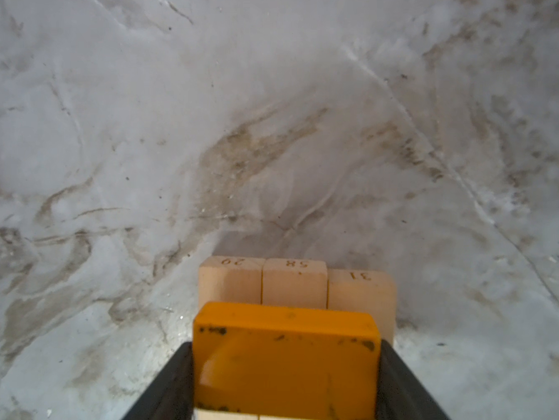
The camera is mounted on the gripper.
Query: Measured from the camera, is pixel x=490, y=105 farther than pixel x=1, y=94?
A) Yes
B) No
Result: B)
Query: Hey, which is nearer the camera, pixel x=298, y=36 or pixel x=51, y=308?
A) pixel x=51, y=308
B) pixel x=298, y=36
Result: B)
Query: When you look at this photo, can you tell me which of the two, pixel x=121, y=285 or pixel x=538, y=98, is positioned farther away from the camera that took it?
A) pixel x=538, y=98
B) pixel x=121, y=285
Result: B)
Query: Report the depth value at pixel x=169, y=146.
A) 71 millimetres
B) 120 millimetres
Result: B)
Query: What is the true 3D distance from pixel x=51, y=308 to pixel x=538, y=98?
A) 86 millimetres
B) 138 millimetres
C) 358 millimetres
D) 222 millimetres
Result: D)
